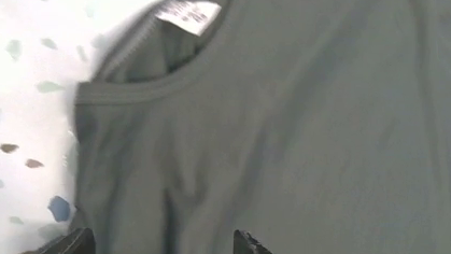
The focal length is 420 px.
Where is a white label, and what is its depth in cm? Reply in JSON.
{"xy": [192, 15], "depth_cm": 25.9}
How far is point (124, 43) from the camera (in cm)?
26.0
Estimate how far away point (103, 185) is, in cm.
25.6
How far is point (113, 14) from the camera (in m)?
0.256
